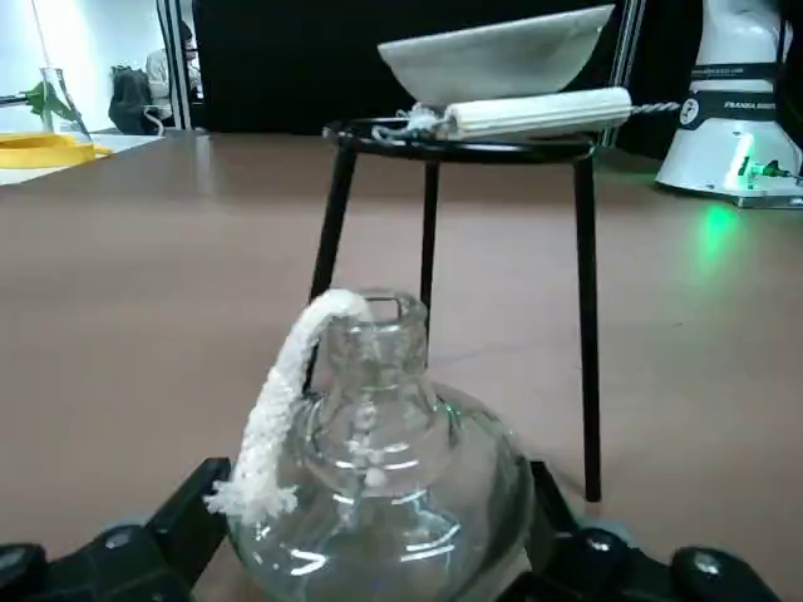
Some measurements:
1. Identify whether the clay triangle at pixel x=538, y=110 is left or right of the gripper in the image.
right
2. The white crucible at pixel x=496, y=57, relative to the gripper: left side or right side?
right
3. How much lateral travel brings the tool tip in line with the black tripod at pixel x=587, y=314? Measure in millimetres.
right by 68 millimetres
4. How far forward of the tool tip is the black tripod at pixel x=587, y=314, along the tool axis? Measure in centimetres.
about 0.8 centimetres
